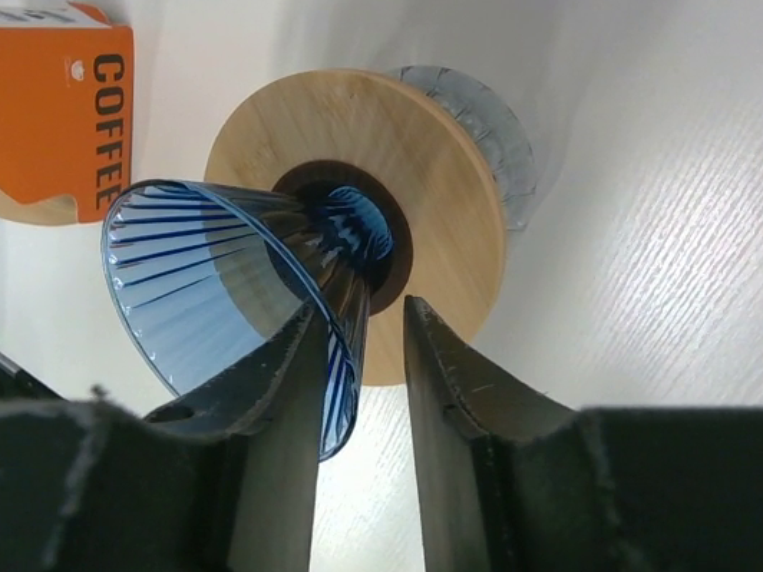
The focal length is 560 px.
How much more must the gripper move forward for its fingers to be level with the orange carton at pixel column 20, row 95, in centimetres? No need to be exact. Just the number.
16
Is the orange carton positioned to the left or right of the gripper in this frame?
left
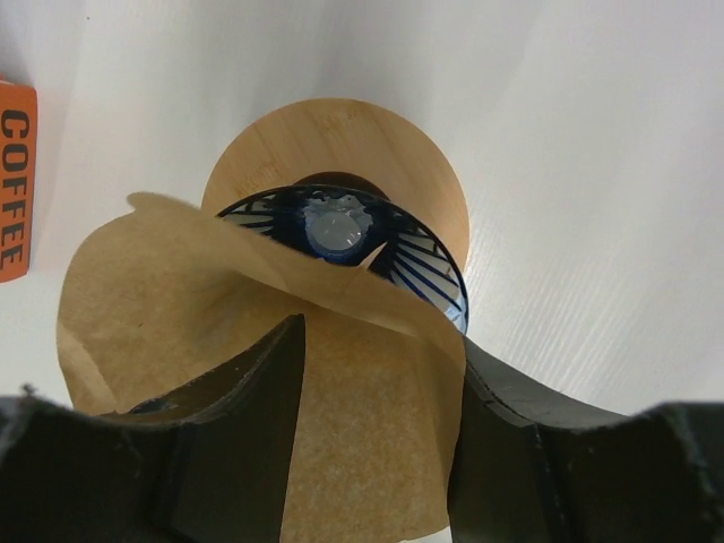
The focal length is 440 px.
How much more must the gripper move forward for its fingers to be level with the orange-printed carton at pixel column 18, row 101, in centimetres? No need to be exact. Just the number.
17
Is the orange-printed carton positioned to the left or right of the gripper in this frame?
left
